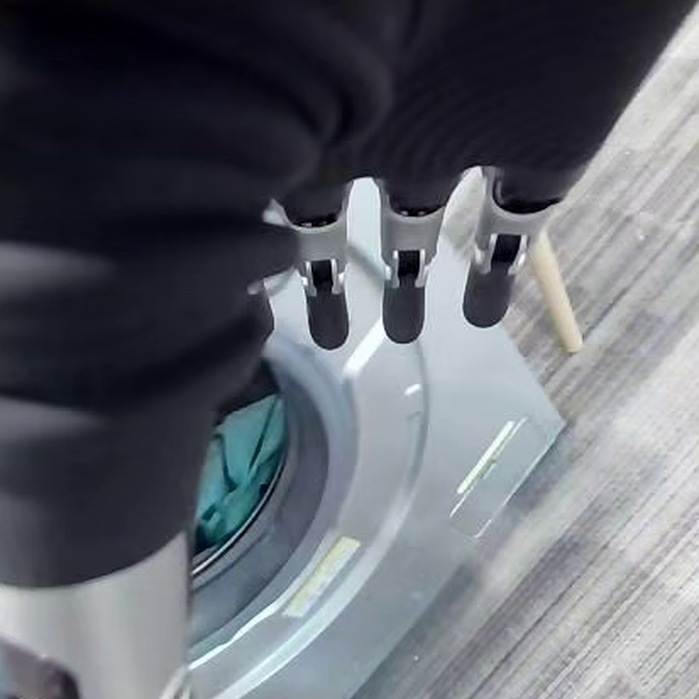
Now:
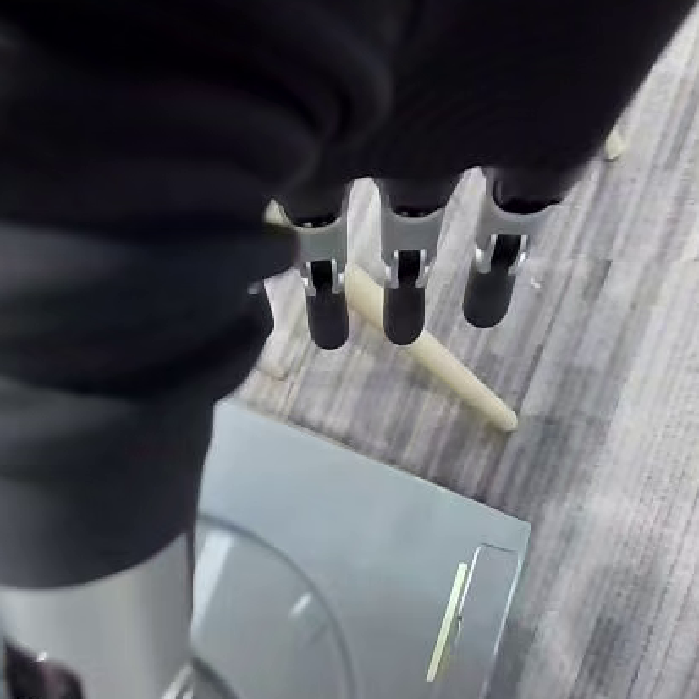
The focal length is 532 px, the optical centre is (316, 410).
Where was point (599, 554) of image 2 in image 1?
[610, 458]
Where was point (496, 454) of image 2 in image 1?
[554, 368]
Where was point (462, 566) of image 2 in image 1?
[509, 424]
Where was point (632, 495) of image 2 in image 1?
[654, 422]
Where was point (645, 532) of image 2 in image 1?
[653, 450]
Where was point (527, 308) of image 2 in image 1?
[625, 255]
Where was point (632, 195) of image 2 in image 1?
out of view
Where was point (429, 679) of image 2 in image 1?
[458, 492]
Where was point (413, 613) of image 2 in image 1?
[469, 436]
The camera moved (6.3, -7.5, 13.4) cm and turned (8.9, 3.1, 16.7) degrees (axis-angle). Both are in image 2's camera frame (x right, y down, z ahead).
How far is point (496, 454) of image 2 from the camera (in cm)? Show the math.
Match in image 1: (554, 368)
Lens distortion: small
With the camera's turn undone = (554, 368) rotated by (-8.9, -3.1, -16.7) degrees = (509, 389)
Shift in y = 389 − 454 = -65 px
Pixels from centre = 389 − 410 = -21 px
Depth = (focal length × move down − pixels from centre × move ahead) ÷ shift = (532 × (-7.5) − (-21) × 13.4) ÷ (-65) = (-3990 − (-281.4)) ÷ (-65) = -3708.6 ÷ (-65) = 57.1 cm
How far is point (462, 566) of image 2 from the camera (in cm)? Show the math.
Match in image 1: (509, 424)
Lens distortion: small
With the camera's turn undone = (509, 424) rotated by (-8.9, -3.1, -16.7) degrees = (487, 454)
Shift in y = 454 − 566 = -112 px
Pixels from centre = 454 − 410 = 44 px
Depth = (focal length × move down − pixels from centre × move ahead) ÷ shift = (532 × (-7.5) − 44 × 13.4) ÷ (-112) = (-3990 − 589.6) ÷ (-112) = -4579.6 ÷ (-112) = 40.9 cm
